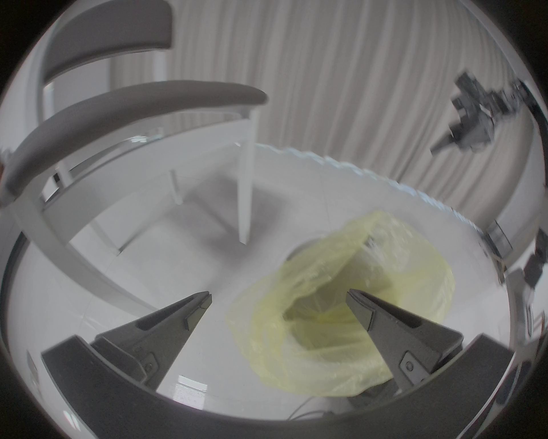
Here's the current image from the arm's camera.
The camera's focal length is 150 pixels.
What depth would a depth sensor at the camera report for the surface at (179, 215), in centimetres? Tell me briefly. 55.7 cm or so.
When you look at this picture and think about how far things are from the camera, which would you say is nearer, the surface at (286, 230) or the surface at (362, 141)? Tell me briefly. The surface at (286, 230) is the nearer one.
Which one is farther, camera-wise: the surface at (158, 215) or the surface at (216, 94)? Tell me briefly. That would be the surface at (158, 215).
